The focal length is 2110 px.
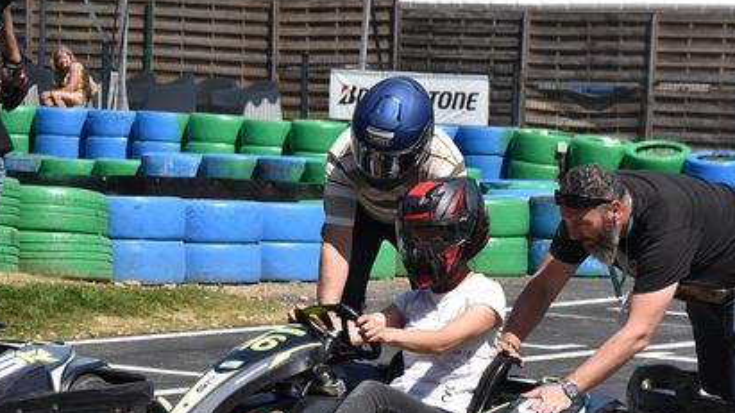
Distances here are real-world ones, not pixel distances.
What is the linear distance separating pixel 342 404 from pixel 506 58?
25.4m

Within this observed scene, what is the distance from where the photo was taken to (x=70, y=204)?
531 inches

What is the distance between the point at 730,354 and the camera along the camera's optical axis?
7242mm

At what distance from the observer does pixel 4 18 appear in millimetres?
7463

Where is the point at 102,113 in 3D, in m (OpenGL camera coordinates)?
(-2.70, 0.95, -21.60)

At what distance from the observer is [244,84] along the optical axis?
30765mm

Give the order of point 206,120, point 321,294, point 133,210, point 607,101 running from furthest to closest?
point 607,101 > point 206,120 > point 133,210 > point 321,294

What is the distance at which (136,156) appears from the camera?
21.5 m

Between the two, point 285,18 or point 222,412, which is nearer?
point 222,412

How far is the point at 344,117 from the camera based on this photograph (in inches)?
985

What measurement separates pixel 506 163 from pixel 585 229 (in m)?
14.9

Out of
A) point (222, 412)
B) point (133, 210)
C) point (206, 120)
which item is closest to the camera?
point (222, 412)

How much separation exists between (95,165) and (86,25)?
16106 millimetres

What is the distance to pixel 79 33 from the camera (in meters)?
33.9

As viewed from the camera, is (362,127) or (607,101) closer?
(362,127)

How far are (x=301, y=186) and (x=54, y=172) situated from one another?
271cm

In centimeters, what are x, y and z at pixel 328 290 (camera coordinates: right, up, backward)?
(-14, -31, -773)

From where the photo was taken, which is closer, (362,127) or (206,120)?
(362,127)

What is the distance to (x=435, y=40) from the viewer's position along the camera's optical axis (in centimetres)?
3260

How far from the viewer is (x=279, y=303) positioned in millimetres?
13238

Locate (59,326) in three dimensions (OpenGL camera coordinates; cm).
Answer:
(-170, -66, -1170)

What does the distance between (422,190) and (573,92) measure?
24.3 metres

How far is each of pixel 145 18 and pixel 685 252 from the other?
2667cm
